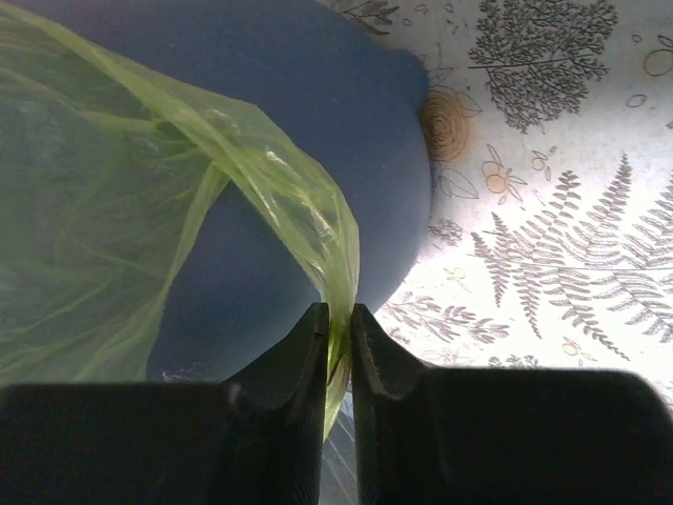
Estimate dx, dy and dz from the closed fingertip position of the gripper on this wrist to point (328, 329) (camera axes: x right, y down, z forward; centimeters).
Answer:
(-0.3, 0.4, -2.3)

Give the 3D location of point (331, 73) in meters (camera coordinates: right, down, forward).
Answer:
(-0.003, -0.079, 0.174)

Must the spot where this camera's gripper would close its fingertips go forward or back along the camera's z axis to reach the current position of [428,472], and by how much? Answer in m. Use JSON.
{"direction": "back", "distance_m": 0.112}

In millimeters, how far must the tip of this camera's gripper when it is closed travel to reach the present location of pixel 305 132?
72

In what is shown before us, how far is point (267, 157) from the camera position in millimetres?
145

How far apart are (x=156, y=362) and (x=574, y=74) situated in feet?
0.627

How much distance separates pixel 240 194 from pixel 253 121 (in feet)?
0.090

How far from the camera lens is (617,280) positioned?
188 mm

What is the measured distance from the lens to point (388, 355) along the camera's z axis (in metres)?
0.093

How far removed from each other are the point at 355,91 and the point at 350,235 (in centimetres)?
7.0

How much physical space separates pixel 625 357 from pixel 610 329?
0.016 meters

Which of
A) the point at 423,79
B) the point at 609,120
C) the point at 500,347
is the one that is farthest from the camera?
the point at 500,347

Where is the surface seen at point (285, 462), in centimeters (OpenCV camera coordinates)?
(-0.7, 2.9, 5.8)

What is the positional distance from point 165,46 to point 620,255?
0.668ft

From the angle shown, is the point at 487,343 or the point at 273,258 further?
the point at 487,343

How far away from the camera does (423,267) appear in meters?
0.281

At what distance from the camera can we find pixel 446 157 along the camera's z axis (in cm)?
22.5

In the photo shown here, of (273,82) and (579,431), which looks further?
(273,82)

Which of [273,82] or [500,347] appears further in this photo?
[500,347]

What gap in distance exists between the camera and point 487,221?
0.225m

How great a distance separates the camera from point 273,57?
158mm

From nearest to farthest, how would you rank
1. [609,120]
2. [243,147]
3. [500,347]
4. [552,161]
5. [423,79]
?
[243,147] < [609,120] < [552,161] < [423,79] < [500,347]

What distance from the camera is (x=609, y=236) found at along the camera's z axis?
18.2 centimetres

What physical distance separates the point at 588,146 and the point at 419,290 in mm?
151

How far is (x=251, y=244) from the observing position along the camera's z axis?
0.477 feet

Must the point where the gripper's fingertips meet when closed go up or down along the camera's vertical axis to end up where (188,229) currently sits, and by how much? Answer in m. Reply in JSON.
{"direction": "up", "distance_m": 0.028}

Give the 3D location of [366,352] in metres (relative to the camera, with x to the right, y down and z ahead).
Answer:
(0.006, 0.022, 0.094)
